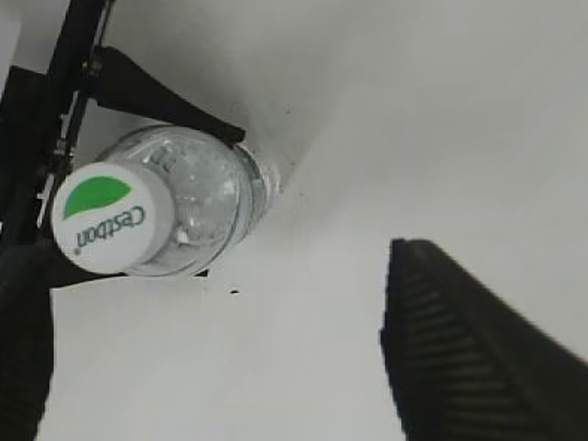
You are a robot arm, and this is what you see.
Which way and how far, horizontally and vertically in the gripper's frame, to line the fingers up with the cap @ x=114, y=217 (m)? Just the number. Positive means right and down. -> (-0.028, 0.029)
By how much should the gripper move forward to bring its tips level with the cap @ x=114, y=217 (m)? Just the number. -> 0.078
